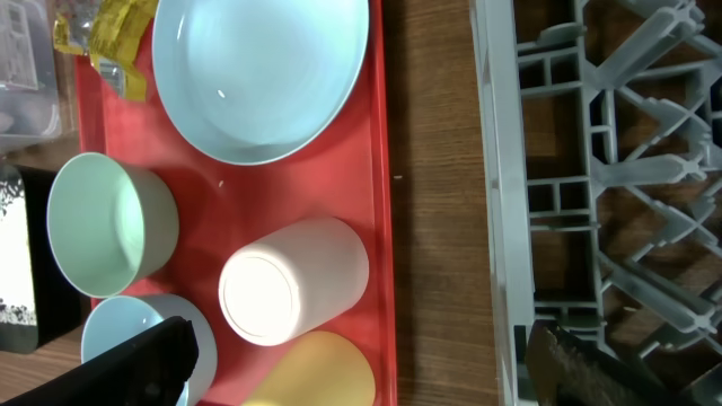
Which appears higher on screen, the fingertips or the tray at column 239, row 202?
The tray at column 239, row 202.
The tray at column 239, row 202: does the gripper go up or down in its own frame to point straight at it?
Down.
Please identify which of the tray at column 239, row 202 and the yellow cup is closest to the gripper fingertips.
The yellow cup.
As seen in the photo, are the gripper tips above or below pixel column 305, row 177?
Below.
